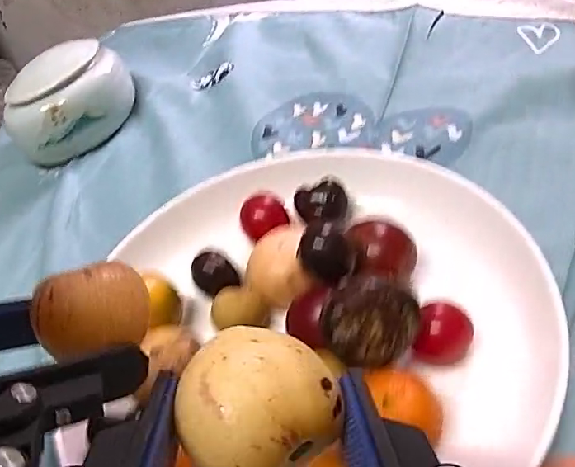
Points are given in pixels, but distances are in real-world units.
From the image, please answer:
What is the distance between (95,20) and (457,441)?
138.1 cm

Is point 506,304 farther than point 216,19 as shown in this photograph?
No

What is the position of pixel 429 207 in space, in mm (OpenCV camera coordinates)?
(80, -15, 279)

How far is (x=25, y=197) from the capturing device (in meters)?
0.43

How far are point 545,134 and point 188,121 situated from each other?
0.969 ft

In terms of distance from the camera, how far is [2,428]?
96mm

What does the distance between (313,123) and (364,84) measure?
0.06 m

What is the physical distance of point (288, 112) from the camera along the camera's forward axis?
16.28 inches

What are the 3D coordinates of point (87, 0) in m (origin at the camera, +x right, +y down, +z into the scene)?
(-0.530, -0.637, 1.194)

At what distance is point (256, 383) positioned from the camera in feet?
0.32

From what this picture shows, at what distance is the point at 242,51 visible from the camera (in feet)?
1.65

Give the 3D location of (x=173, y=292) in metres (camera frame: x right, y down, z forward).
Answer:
(-0.060, 0.031, 0.263)

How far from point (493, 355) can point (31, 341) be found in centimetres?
19.7

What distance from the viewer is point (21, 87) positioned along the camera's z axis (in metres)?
0.43

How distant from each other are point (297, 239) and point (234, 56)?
1.003 feet

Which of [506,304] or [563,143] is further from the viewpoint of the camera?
[563,143]

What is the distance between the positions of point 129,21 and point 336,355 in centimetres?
125.6

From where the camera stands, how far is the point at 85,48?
44.1cm

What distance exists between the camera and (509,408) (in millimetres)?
194

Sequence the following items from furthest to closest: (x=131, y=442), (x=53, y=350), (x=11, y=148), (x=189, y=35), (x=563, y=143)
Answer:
(x=189, y=35) → (x=11, y=148) → (x=563, y=143) → (x=53, y=350) → (x=131, y=442)

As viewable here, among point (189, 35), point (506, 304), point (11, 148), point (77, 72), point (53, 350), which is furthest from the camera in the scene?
point (189, 35)

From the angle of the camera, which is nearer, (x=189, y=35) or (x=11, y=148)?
(x=11, y=148)

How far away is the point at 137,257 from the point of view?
300 mm
